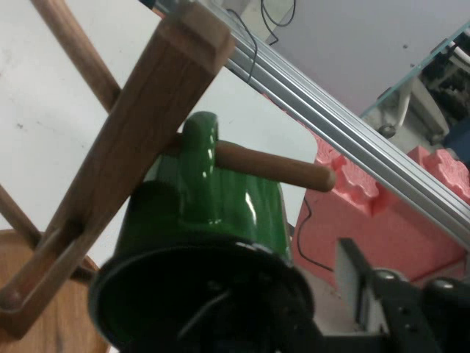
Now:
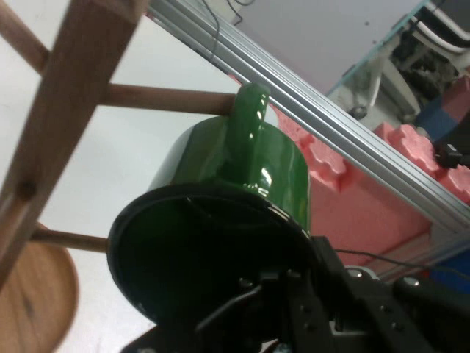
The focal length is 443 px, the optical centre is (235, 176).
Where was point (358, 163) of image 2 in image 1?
[392, 187]
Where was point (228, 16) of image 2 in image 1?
[262, 34]
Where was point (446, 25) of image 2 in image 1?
out of view
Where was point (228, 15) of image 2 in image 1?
[262, 33]
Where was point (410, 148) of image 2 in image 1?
[447, 174]
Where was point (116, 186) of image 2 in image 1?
hidden
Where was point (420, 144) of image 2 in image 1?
[456, 170]
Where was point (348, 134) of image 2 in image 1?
[384, 158]
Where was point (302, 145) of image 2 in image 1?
[334, 167]
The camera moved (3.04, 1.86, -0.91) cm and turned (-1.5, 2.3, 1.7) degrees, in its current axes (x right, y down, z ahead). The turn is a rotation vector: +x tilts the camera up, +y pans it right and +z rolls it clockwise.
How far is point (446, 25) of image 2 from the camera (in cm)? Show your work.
In image 1: out of view, so can't triangulate
Depth ≈ 193.9 cm
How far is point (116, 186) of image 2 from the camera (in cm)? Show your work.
In image 1: hidden, so can't triangulate
Depth ≈ 49.1 cm
